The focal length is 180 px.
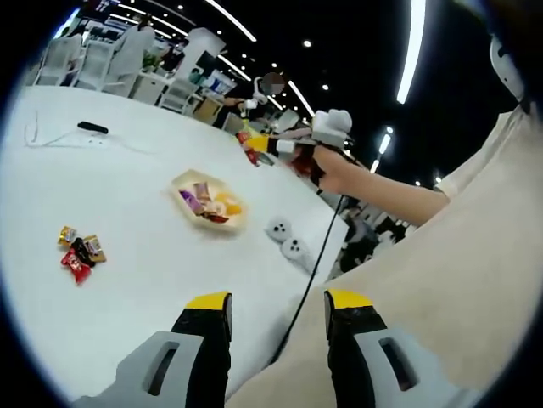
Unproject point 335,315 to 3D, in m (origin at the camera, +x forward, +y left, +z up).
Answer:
(0.075, -0.030, -0.054)

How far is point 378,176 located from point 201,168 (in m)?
0.523

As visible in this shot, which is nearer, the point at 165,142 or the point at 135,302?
the point at 135,302

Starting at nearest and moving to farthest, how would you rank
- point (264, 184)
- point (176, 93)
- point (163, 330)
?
point (163, 330) → point (264, 184) → point (176, 93)

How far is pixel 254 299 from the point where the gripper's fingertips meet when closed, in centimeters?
21.5

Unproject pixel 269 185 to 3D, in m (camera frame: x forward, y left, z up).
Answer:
(0.911, 0.029, 0.111)

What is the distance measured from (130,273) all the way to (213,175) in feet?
1.502

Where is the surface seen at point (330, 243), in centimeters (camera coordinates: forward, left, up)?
(84.0, -27.0, -17.4)

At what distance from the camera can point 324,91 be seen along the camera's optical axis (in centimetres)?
391.7

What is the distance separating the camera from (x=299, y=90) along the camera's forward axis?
443.9 centimetres

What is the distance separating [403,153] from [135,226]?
16.153 feet

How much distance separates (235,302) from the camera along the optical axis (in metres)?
0.270

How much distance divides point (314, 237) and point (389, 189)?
519 mm

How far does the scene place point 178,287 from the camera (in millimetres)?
221

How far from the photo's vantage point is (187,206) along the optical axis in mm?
332

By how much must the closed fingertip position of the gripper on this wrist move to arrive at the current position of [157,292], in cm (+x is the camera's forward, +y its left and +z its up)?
(6.5, 15.9, -6.6)

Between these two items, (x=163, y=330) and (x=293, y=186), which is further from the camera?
(x=293, y=186)

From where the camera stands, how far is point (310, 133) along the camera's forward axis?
326mm

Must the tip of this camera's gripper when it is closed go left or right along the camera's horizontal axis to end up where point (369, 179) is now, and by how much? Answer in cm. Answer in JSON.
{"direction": "right", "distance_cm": 16.5}

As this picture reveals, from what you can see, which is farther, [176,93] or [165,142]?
[176,93]

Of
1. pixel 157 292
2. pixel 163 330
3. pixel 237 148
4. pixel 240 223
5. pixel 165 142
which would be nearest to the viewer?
pixel 163 330

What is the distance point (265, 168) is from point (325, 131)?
86.6cm

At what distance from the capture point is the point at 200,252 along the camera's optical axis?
30.6 centimetres

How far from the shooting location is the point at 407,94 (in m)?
1.490

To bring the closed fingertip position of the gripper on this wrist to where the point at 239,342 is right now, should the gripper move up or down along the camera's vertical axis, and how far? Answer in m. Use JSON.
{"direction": "down", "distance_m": 0.149}

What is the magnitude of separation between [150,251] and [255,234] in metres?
0.292

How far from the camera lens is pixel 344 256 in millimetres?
2648
